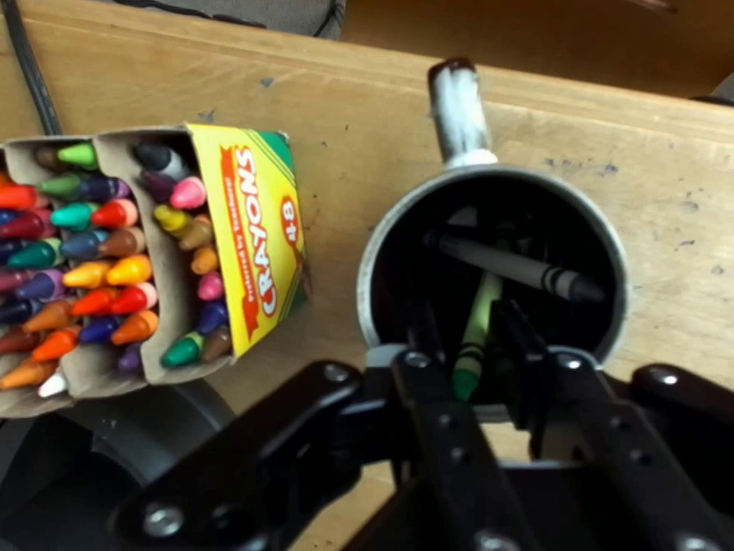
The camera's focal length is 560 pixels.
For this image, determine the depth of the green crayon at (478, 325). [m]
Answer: Close to 0.172 m.
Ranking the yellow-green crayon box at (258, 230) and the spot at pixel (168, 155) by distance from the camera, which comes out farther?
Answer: Looks like the yellow-green crayon box at (258, 230).
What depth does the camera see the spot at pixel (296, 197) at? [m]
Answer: It's about 0.245 m away.
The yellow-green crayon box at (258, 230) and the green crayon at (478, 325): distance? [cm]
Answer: ~8.4 cm
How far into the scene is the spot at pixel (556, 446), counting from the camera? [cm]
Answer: 11.3 cm, roughly.
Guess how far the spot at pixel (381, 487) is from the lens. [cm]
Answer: 27.2 cm from the camera.
